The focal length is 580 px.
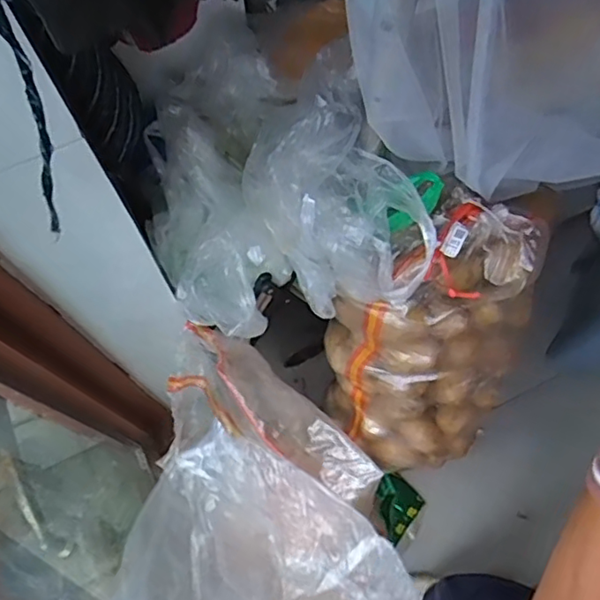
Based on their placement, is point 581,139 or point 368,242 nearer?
point 368,242

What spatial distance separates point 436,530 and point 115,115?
98.6 centimetres

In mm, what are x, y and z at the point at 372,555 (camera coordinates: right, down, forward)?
(66, 231, 525)

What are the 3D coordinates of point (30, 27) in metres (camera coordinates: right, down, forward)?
(-0.180, -0.182, 0.387)

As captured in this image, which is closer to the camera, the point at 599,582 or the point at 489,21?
the point at 599,582

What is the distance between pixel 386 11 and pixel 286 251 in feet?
1.075

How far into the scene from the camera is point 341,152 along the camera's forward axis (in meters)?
0.710

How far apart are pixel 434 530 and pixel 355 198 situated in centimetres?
77.9

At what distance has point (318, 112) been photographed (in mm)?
657

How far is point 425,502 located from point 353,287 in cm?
64.9

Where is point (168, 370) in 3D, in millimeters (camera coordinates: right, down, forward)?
(-215, 115, 952)

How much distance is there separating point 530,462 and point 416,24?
0.993m

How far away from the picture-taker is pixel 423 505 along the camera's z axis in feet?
3.908

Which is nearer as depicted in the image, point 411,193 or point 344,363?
point 411,193

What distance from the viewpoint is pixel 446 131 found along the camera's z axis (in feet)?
2.289

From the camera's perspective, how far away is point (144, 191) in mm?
847

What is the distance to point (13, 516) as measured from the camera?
1300mm

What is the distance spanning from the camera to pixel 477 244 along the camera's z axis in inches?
30.76

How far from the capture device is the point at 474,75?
0.608 meters

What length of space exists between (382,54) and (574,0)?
33.6 cm

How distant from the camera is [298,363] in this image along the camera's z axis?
1272 mm

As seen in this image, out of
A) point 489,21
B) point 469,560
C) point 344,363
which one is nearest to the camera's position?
point 489,21

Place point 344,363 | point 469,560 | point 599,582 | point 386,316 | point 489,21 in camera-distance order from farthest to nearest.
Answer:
point 469,560, point 344,363, point 386,316, point 489,21, point 599,582
